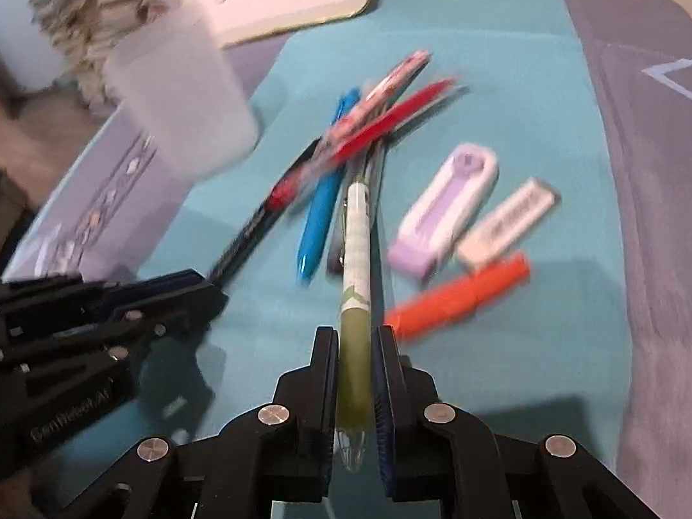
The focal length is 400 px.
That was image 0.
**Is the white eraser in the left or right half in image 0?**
Right

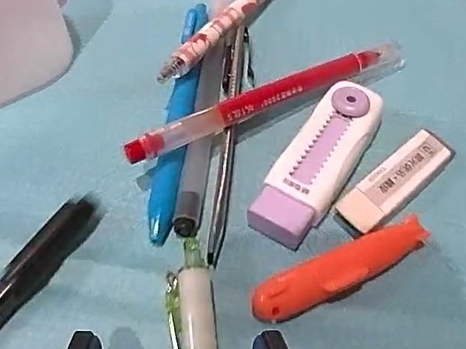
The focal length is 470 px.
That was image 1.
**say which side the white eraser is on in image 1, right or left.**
Right

